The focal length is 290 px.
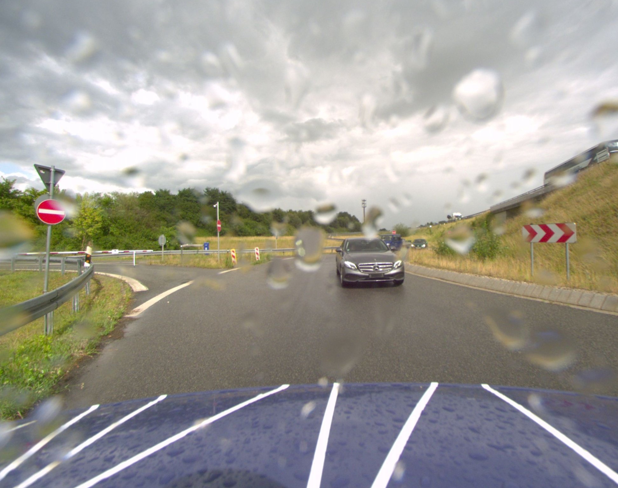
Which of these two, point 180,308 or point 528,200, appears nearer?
point 180,308

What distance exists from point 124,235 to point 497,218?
5987 cm

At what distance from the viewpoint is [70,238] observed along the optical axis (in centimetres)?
3448

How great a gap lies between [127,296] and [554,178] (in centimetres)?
4554

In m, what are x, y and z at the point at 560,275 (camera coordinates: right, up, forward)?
(7.93, -1.01, 8.31)

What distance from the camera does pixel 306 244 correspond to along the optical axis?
67.9 metres

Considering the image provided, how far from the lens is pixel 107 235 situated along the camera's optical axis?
124 ft

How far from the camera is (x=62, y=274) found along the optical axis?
1306cm

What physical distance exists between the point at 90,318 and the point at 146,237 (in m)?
35.7

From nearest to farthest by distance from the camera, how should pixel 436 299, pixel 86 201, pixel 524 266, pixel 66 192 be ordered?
pixel 436 299 → pixel 524 266 → pixel 86 201 → pixel 66 192

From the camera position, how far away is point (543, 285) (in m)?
6.89

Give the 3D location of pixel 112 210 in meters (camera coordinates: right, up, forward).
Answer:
(-23.37, 4.04, 37.69)

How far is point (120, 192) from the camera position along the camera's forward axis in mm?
40525

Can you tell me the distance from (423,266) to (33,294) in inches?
534

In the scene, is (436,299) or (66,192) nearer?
(436,299)

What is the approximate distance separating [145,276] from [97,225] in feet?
83.1

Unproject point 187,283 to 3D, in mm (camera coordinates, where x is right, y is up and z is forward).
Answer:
(-4434, -1466, 11439)

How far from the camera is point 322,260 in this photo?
20376mm

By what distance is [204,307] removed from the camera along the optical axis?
7.30 meters

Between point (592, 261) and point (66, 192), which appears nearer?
point (592, 261)

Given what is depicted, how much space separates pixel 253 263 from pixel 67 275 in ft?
28.3

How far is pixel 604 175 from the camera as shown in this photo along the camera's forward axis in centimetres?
1386

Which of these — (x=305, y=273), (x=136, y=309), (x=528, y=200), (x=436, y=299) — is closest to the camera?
(x=436, y=299)
